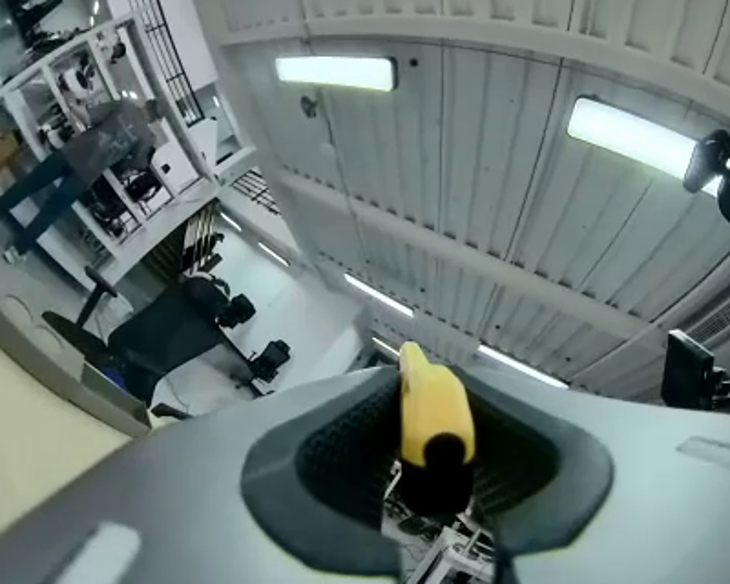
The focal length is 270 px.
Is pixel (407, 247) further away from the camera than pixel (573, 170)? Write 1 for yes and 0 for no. 1
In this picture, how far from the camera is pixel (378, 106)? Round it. 6ft, roughly.
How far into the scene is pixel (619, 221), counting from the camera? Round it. Pixel (619, 221) sits about 4ft away.
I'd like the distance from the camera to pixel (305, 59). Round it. Roughly 5ft from the viewpoint.
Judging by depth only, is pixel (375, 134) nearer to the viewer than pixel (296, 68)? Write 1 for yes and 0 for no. 0
